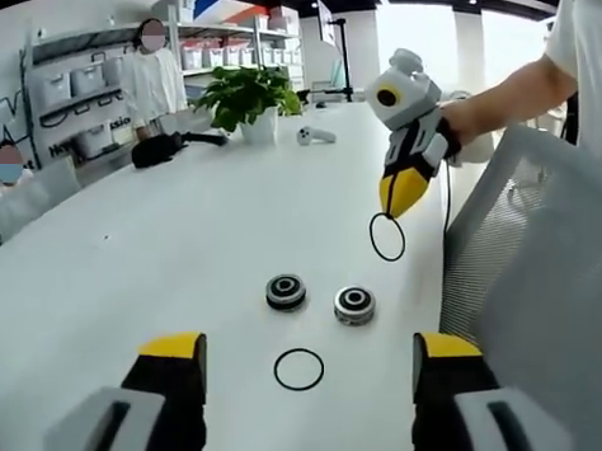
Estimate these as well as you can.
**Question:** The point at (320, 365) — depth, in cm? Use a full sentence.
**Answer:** From the viewpoint of this photo, the point at (320, 365) is 21.6 cm away.

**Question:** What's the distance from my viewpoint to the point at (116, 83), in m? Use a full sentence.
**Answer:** Relative to the camera, the point at (116, 83) sits at a depth of 1.570 m.

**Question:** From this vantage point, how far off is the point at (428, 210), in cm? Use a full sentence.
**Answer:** The estimated depth of the point at (428, 210) from the camera is 41.4 cm.

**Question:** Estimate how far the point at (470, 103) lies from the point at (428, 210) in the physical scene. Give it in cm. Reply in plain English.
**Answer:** Straight-line distance, the point at (428, 210) to the point at (470, 103): 19.6 cm.

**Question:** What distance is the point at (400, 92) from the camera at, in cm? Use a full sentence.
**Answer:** Seen from the camera, the point at (400, 92) lies at a depth of 24.8 cm.

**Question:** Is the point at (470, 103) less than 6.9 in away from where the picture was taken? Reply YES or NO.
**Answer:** NO.

